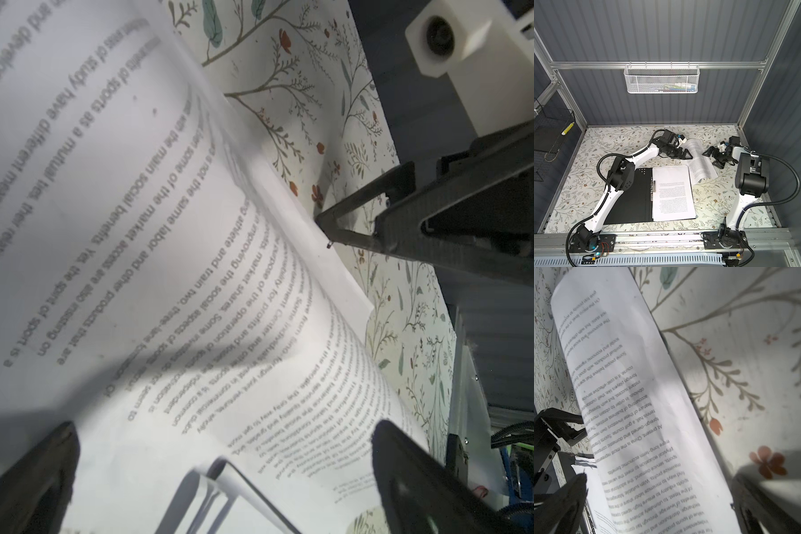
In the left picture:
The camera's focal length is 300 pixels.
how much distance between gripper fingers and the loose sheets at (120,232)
I'd put it at 69 millimeters.
